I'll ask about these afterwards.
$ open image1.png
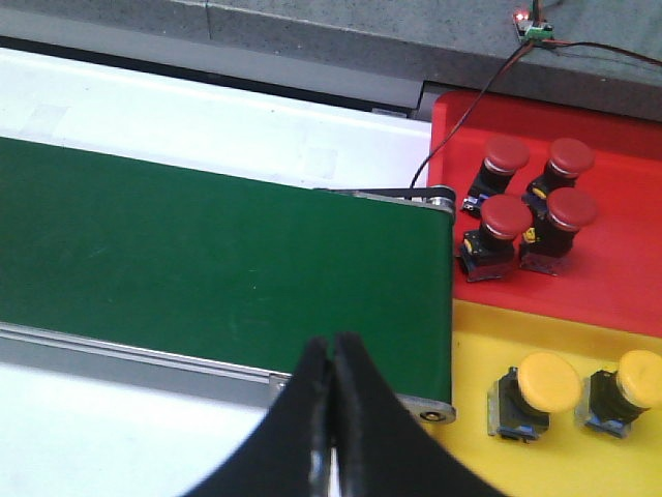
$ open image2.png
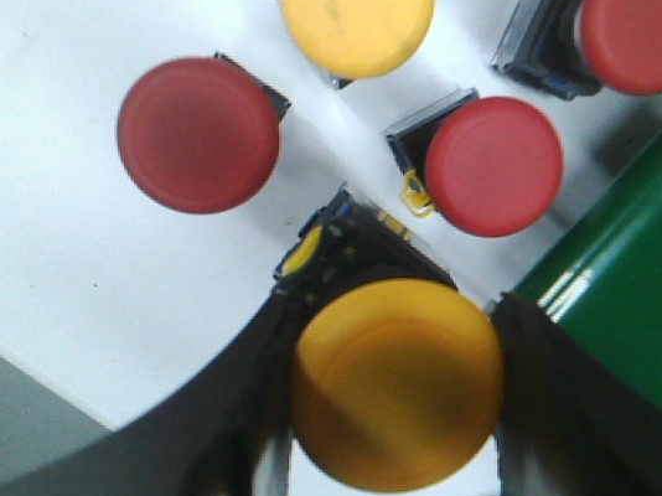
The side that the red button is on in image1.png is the right.
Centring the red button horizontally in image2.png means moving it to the right.
